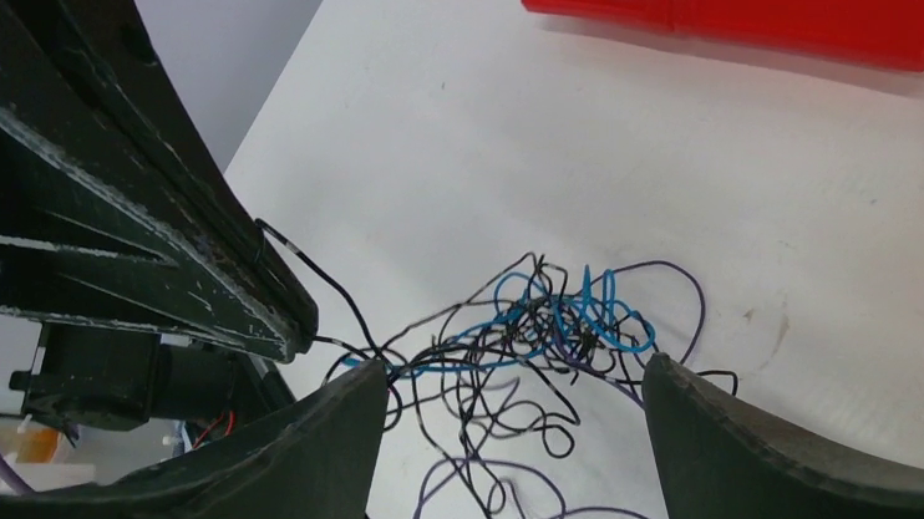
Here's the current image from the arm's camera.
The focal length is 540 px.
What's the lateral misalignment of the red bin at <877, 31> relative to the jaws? Close to 145 mm right.
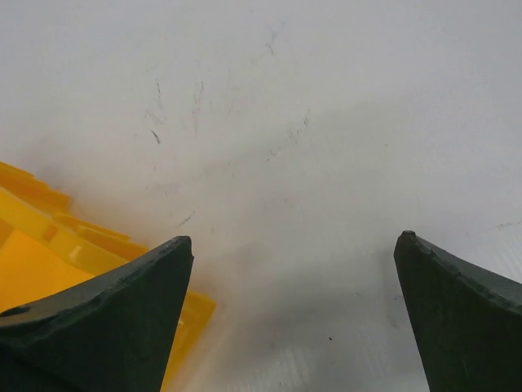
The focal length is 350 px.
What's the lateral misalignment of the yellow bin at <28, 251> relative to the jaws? Close to 179 mm left.
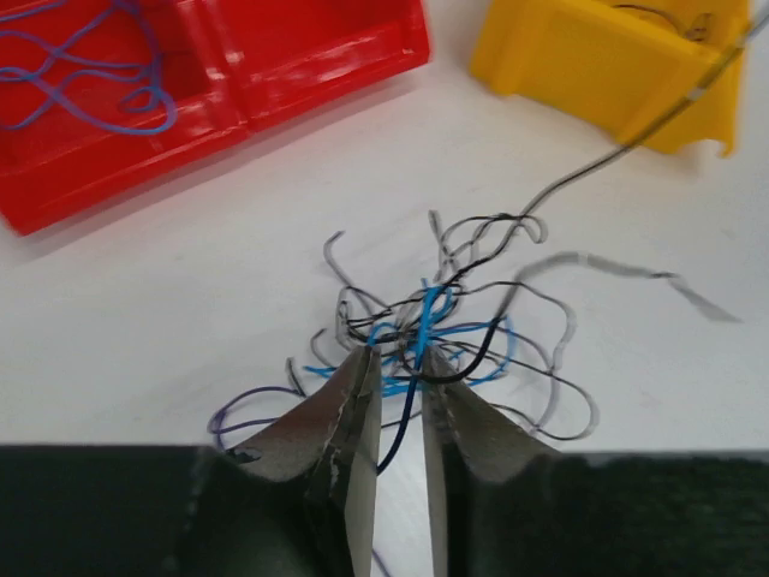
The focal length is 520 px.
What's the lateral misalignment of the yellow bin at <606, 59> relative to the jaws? Close to 115 mm right.
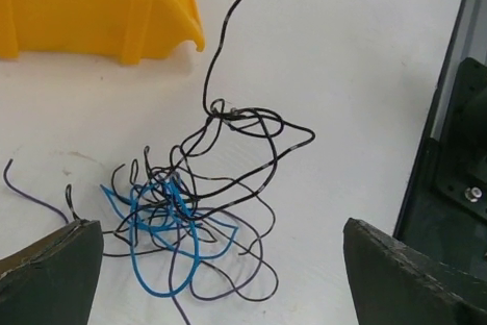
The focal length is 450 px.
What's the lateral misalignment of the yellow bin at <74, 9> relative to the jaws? Close to 103 mm left.
